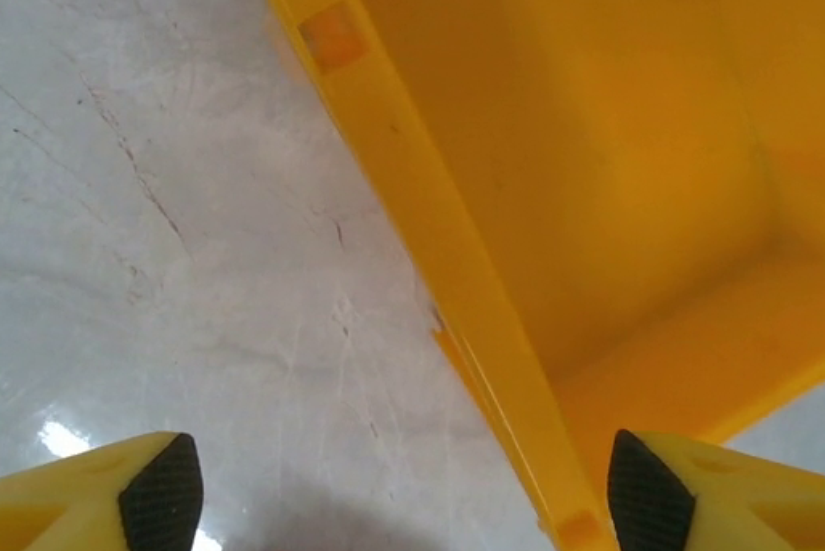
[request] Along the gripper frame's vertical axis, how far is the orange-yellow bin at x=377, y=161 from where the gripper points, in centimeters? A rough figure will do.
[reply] 4 up
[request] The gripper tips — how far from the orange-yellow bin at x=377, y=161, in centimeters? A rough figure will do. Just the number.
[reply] 5
